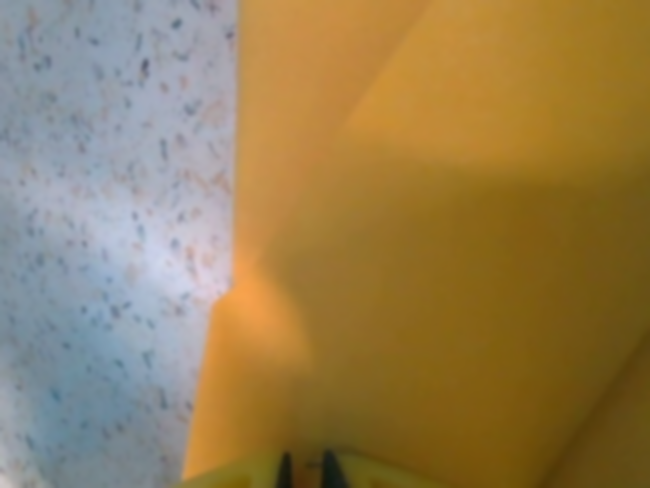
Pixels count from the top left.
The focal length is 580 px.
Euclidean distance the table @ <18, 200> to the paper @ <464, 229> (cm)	11.0
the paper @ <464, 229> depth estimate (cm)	7.0
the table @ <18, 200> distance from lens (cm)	13.5
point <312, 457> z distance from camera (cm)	9.1
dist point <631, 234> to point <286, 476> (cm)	5.4
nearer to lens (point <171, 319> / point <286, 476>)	point <286, 476>
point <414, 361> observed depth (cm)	7.7
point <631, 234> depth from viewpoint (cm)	6.1
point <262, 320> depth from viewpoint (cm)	9.1
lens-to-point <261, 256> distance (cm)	9.0
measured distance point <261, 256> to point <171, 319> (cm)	3.0
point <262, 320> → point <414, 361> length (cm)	2.6
